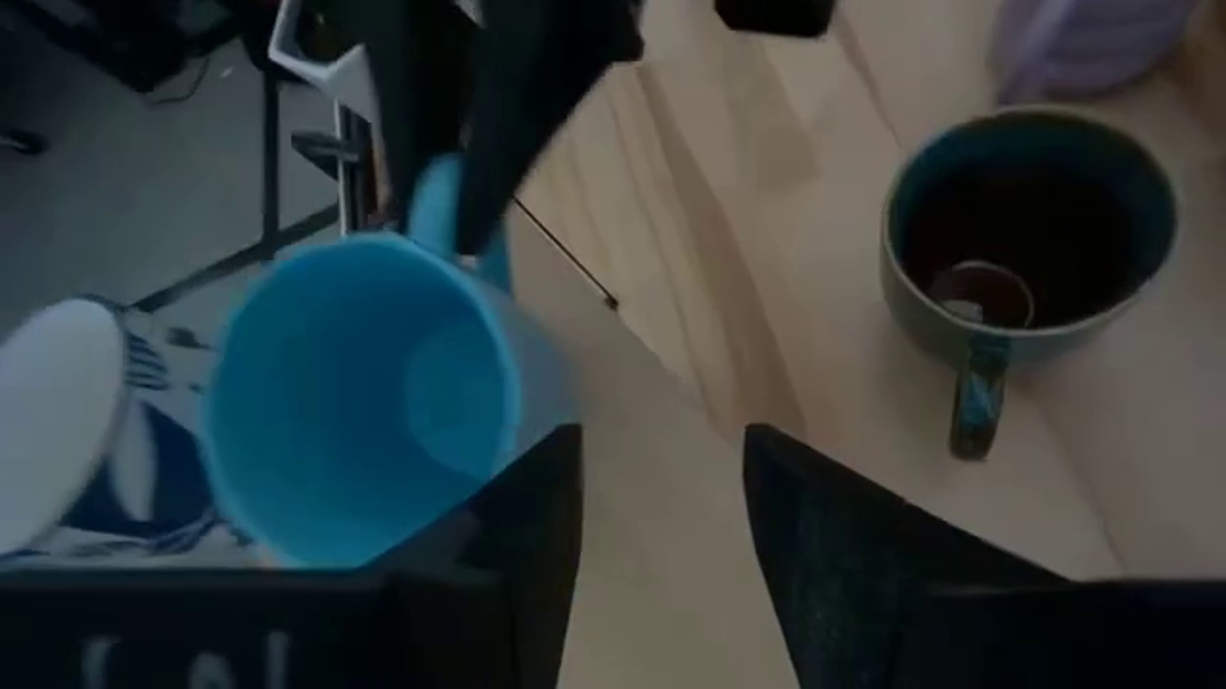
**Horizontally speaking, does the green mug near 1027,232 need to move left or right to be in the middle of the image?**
left

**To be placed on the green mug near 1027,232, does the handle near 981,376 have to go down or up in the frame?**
up

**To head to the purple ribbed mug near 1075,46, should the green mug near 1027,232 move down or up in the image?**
up

